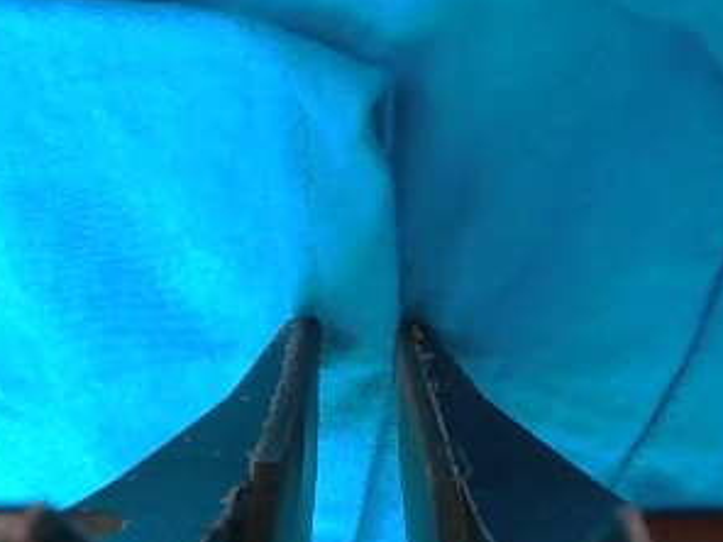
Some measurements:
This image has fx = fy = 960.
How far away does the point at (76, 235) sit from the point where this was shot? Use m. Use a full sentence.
The camera sees the point at (76, 235) at a depth of 0.159 m.

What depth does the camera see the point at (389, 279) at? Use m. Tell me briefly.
The depth of the point at (389, 279) is 0.141 m.

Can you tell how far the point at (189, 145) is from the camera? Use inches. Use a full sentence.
From the viewpoint of this photo, the point at (189, 145) is 5.7 in away.

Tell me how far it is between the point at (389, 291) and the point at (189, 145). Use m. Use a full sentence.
In the real scene, the point at (389, 291) and the point at (189, 145) are separated by 0.037 m, point to point.

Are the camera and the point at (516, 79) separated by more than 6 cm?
Yes.

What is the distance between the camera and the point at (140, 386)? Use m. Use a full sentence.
In this image, the depth of the point at (140, 386) is roughly 0.171 m.

